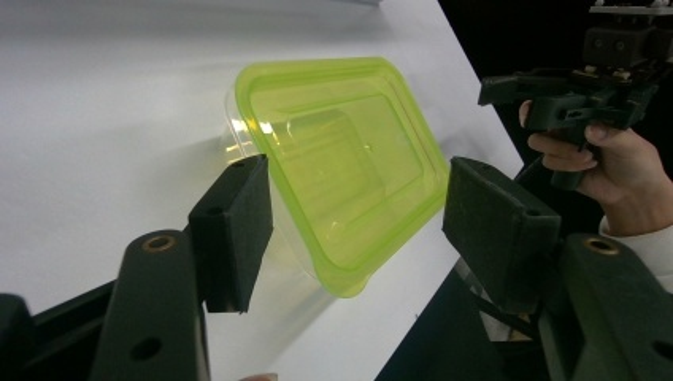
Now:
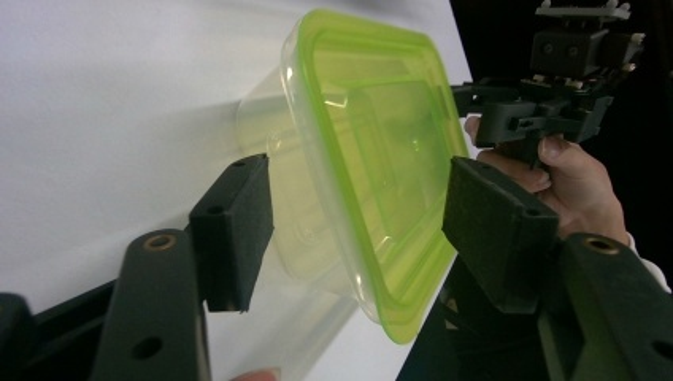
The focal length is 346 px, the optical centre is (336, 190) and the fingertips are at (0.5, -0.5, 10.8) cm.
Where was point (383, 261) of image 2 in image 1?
[334, 241]
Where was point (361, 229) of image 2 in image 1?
[302, 219]
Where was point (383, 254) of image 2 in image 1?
[331, 237]
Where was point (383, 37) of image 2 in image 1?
[327, 68]
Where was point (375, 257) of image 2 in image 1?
[315, 237]
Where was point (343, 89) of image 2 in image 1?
[292, 116]
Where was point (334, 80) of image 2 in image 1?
[284, 109]
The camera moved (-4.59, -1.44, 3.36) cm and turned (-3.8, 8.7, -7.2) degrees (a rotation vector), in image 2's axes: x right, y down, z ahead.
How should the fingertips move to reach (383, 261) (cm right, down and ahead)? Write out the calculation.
Same point in image 1: (334, 241)
Lens distortion: small
Without the rotation = (334, 241) rotated by (3.8, -8.7, 7.2) degrees = (276, 214)
Disparity in x = 276 − 383 = -107 px
Pixels from centre = 276 − 336 = -60 px
Depth = (focal length × move right − pixels from centre × move ahead) / disparity = (346 × (-4.59) − (-60) × 3.36) / (-107) = (-1588.14 − (-201.6)) / (-107) = -1386.54 / (-107) = 13.0 cm
Right of the camera = (x − centre x) × depth / focal length = (383 − 336) × 13.0 / 346 = 1.8 cm
Down from the camera = (y − centre y) × depth / focal length = (261 − 190) × 13.0 / 346 = 2.7 cm
From the fingertips = (right, down, depth) − fingertips = (1.8, 2.7, 13.0) − (0.5, -0.5, 10.8) = (1.3, 3.2, 2.2) cm
Between the fingers? no
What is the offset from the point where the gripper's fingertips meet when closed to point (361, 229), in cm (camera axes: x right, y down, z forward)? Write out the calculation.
Same point in image 1: (302, 219)
Lens distortion: small
Without the rotation = (302, 219) rotated by (3.8, -8.7, 7.2) degrees = (246, 189)
Disparity in x = 246 − 361 = -115 px
Pixels from centre = 246 − 336 = -90 px
Depth = (focal length × move right − pixels from centre × move ahead) / disparity = (346 × (-4.59) − (-90) × 3.36) / (-115) = (-1588.14 − (-302.4)) / (-115) = -1285.74 / (-115) = 11.2 cm
Right of the camera = (x − centre x) × depth / focal length = (361 − 336) × 11.2 / 346 = 0.8 cm
Down from the camera = (y − centre y) × depth / focal length = (229 − 190) × 11.2 / 346 = 1.3 cm
From the fingertips = (right, down, depth) − fingertips = (0.8, 1.3, 11.2) − (0.5, -0.5, 10.8) = (0.3, 1.8, 0.4) cm
Between the fingers? maybe
